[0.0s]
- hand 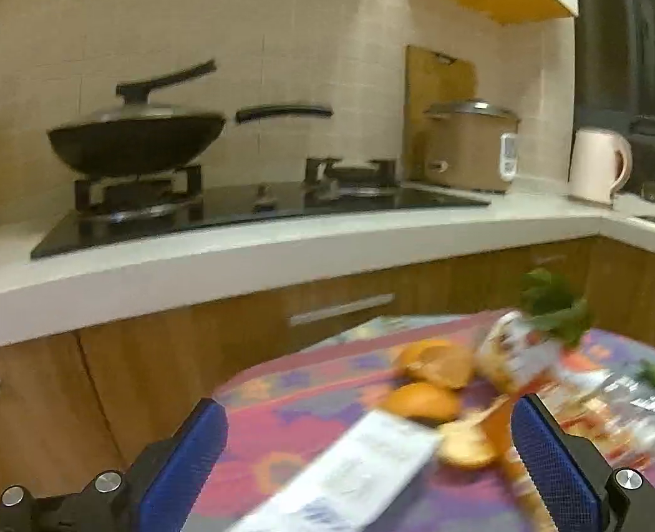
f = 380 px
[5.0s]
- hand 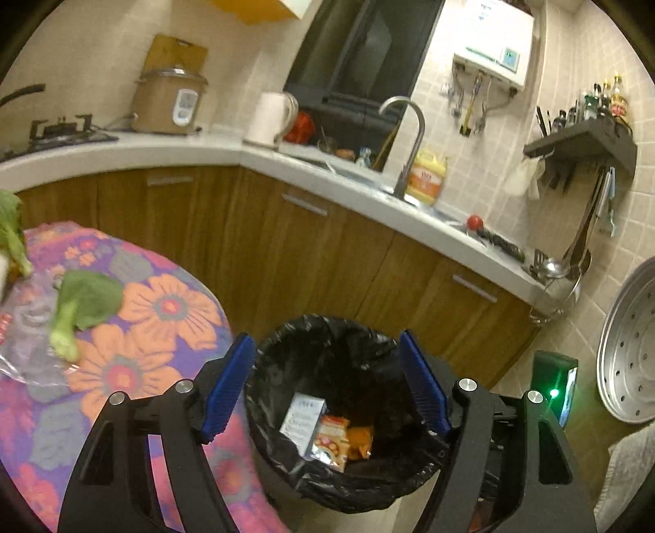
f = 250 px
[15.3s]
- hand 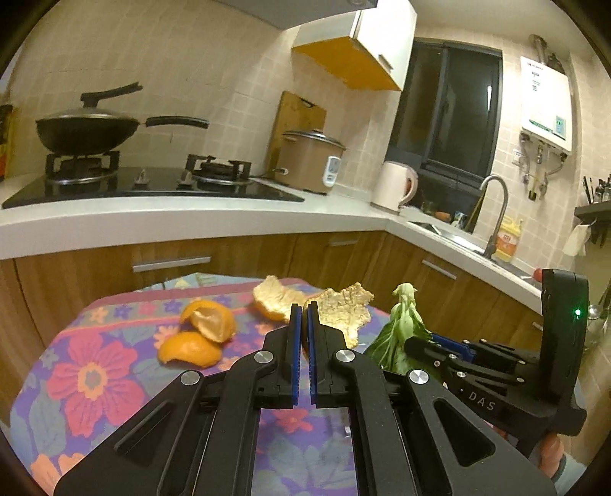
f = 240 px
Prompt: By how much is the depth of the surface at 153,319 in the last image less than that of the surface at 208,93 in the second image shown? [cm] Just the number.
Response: 68.8

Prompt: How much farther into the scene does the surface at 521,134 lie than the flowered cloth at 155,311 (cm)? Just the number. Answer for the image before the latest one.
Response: 56.6

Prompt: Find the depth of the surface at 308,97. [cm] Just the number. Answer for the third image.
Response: 104.6

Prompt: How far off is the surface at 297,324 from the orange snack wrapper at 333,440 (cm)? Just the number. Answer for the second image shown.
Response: 20.7

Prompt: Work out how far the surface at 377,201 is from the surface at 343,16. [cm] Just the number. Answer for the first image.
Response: 71.0

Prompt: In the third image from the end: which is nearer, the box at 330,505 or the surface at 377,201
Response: box at 330,505

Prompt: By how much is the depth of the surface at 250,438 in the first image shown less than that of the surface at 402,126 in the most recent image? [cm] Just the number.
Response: 111.8

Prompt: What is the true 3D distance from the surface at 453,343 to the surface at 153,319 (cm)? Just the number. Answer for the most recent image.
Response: 34.3

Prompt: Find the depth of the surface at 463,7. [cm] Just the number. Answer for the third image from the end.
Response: 112.4

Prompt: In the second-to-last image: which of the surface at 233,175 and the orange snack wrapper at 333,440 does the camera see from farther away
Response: surface at 233,175

